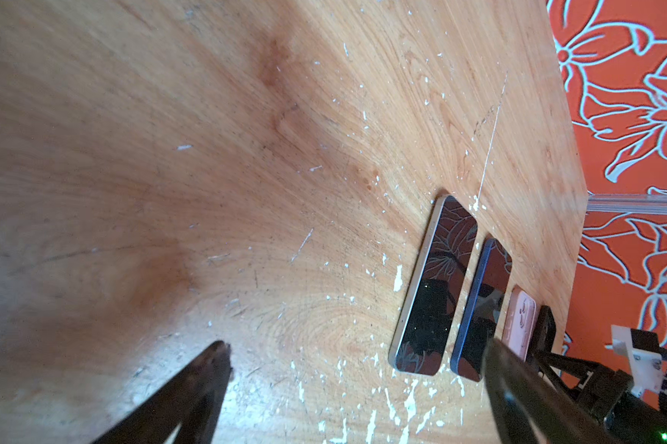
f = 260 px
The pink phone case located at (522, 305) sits 15.5 in from the gripper's fingertips.
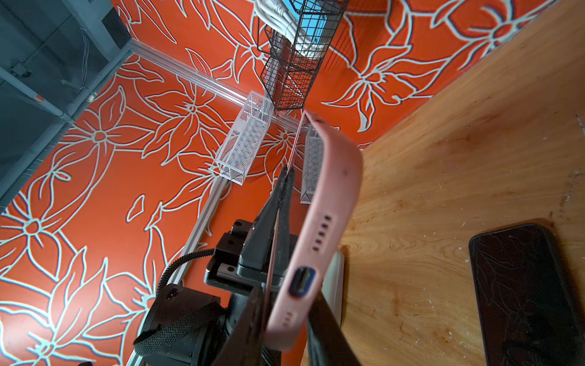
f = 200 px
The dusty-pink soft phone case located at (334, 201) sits 2.5 in from the gripper's fingertips.
